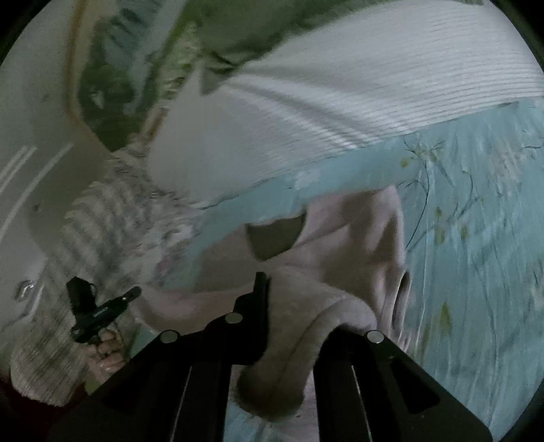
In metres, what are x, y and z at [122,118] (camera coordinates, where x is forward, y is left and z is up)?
(0.906, 0.870, 0.626)

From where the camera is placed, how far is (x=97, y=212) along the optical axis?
61.7 cm

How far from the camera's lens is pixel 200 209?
0.803 metres

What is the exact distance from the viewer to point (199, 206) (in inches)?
31.84

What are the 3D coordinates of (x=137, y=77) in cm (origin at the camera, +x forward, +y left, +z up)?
(65.7, 62.0, 68.6)

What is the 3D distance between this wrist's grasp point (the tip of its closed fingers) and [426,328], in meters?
0.166

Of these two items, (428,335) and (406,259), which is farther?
(406,259)

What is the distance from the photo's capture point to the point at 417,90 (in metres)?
0.276

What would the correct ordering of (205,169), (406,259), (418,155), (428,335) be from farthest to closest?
(205,169)
(418,155)
(406,259)
(428,335)

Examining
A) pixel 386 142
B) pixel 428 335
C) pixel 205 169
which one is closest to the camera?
pixel 428 335

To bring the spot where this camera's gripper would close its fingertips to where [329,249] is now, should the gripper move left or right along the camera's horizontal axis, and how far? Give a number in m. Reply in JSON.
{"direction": "right", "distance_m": 0.085}

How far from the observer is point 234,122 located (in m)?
0.462

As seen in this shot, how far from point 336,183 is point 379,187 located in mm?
97

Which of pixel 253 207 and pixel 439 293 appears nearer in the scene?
pixel 439 293

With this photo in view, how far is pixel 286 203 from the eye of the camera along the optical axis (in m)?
0.456

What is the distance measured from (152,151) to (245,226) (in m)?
0.543

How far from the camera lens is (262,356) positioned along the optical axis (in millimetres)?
74

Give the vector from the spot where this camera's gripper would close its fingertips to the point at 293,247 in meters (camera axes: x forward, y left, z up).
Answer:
(0.223, -0.041, -0.003)

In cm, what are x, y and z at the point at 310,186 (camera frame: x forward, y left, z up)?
(43.4, -8.8, 7.8)

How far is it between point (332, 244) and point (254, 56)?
417mm

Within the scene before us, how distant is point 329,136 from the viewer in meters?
0.426

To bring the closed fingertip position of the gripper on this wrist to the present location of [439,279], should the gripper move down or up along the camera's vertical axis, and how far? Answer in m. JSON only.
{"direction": "down", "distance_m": 0.023}

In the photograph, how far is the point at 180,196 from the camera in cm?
84.0

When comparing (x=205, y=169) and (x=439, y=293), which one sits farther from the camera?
(x=205, y=169)

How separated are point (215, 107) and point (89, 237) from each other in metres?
0.647

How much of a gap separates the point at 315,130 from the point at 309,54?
17.4 centimetres

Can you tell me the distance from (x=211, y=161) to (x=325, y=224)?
0.415 m
